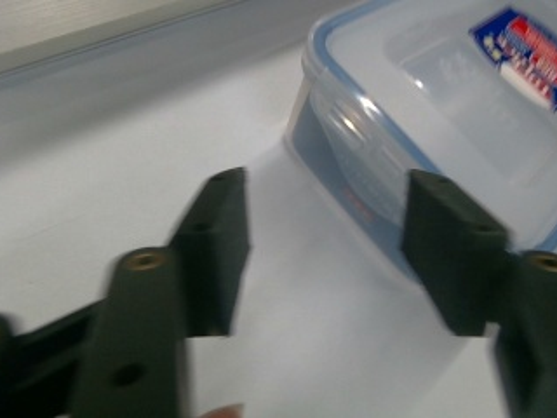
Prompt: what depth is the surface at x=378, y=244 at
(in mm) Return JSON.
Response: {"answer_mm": 182}

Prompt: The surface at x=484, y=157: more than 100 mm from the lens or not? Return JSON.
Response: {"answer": true}

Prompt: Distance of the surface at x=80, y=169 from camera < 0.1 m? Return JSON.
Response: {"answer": false}

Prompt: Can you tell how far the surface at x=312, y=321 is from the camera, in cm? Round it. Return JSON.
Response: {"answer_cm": 16}

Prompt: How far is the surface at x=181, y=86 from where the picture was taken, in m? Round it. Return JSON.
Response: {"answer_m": 0.20}

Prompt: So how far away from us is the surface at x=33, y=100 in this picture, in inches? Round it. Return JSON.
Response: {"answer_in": 7}

